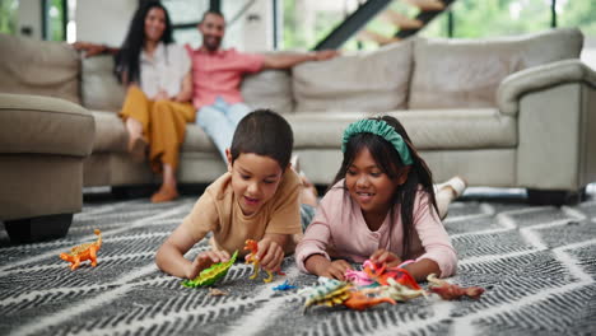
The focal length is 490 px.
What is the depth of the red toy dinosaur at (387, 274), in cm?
93.7
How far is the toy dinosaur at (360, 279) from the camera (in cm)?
96.0
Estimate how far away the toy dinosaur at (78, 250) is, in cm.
118.7
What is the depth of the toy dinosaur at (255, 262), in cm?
104.6
